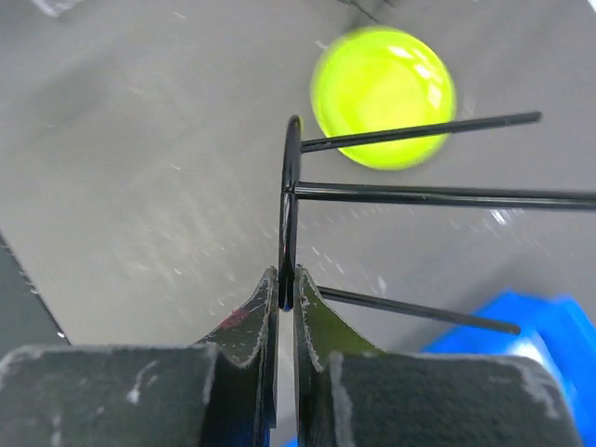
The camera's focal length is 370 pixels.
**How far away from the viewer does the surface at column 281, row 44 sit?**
0.404 m

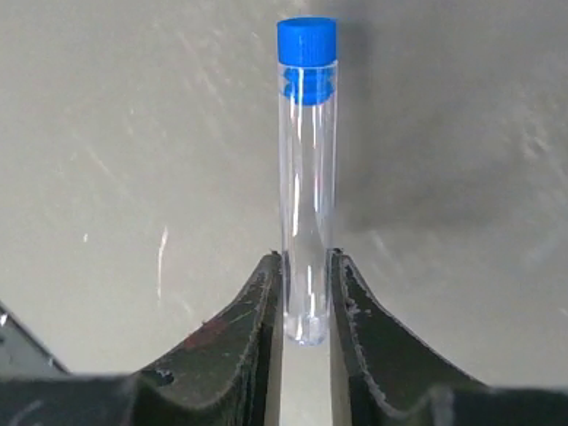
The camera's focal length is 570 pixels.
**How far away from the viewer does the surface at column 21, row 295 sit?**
0.207 m

